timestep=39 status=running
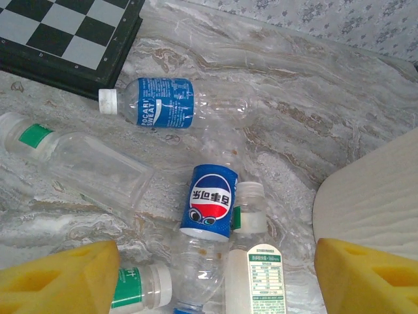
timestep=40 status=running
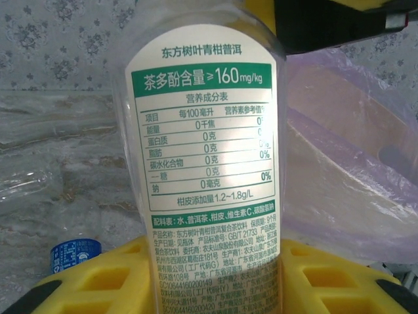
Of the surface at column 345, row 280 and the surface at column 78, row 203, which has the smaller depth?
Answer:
Of the surface at column 345, row 280 and the surface at column 78, row 203, the one in front from the camera's view is the surface at column 345, row 280.
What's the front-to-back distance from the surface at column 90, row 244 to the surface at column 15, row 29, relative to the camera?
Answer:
Along the optical axis, the surface at column 15, row 29 is offset behind the surface at column 90, row 244 by 5.5 in.
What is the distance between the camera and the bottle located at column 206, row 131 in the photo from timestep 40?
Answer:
The bottle located at column 206, row 131 in the photo from timestep 40 has a depth from the camera of 2.6 in.
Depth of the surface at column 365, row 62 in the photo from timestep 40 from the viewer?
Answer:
Along the camera's viewing axis, the surface at column 365, row 62 in the photo from timestep 40 is 24.3 in out.
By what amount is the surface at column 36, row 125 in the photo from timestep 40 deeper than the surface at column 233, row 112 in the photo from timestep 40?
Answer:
How much farther the surface at column 36, row 125 in the photo from timestep 40 is than the surface at column 233, row 112 in the photo from timestep 40 from the camera: 15.6 in.
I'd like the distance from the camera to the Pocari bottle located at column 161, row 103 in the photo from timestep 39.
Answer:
Looking through the camera, the Pocari bottle located at column 161, row 103 in the photo from timestep 39 is about 12.1 in away.
